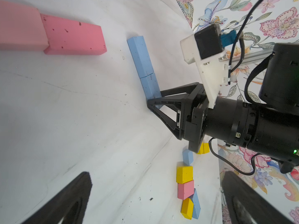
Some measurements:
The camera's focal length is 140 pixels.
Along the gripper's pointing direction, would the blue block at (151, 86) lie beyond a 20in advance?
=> No.
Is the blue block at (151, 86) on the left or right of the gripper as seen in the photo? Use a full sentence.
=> The side of the gripper that the blue block at (151, 86) is on is the left.
